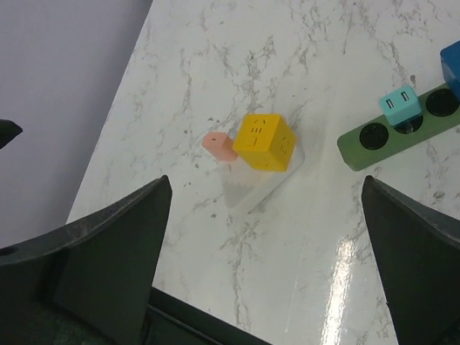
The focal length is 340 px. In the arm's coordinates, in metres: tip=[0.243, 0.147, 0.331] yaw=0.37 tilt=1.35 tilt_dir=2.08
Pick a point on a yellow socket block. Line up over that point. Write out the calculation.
Yellow socket block: at (266, 140)
Where the gripper would land: (405, 256)
Offset right in the image ≈ -0.132 m
Offset up in the image ≈ 0.143 m
Image right, in the arm's axes = (cos(yaw), sin(yaw)) = (cos(0.37), sin(0.37)) = (0.932, 0.362)
Image up, in the arm's axes = (-sin(yaw), cos(yaw)) = (-0.362, 0.932)
Move = offset right * image right + offset up * image up = -0.132 * (0.932, 0.362) + 0.143 * (-0.362, 0.932) = (-0.175, 0.085) m
Goal = tip + move = (0.243, 0.147) + (-0.175, 0.085) = (0.068, 0.232) m
Length of the move = sqrt((-0.175)^2 + 0.085^2) = 0.195 m
Lined up already (within 0.02 m)? 0.195 >= 0.02, so no
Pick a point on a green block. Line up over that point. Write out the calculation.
Green block: at (359, 158)
Where the gripper would land: (405, 256)
Offset right in the image ≈ -0.032 m
Offset up in the image ≈ 0.121 m
Image right, in the arm's axes = (cos(yaw), sin(yaw)) = (cos(0.37), sin(0.37)) = (0.932, 0.362)
Image up, in the arm's axes = (-sin(yaw), cos(yaw)) = (-0.362, 0.932)
Move = offset right * image right + offset up * image up = -0.032 * (0.932, 0.362) + 0.121 * (-0.362, 0.932) = (-0.074, 0.101) m
Goal = tip + move = (0.243, 0.147) + (-0.074, 0.101) = (0.169, 0.248) m
Length of the move = sqrt((-0.074)^2 + 0.101^2) = 0.125 m
Lined up already (within 0.02 m)? 0.125 >= 0.02, so no
